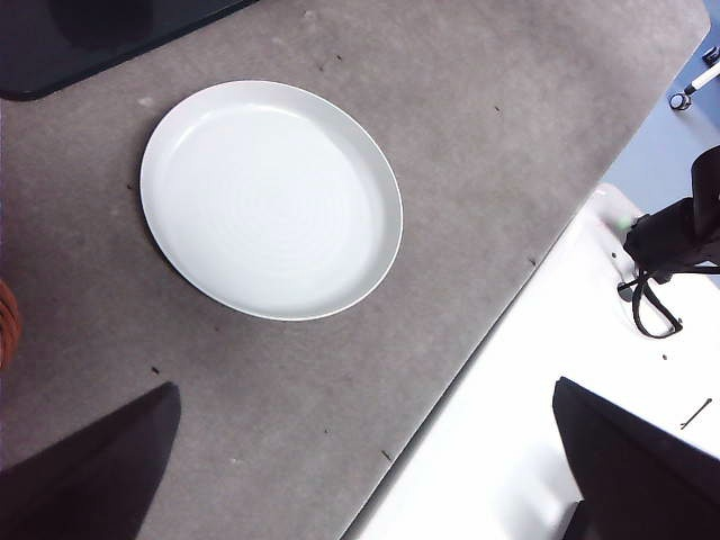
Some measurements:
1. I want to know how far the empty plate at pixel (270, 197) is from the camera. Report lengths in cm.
37.6 cm
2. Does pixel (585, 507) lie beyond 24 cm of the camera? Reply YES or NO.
YES
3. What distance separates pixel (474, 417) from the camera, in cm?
38.4 cm
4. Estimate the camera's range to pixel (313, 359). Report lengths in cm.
35.1 cm
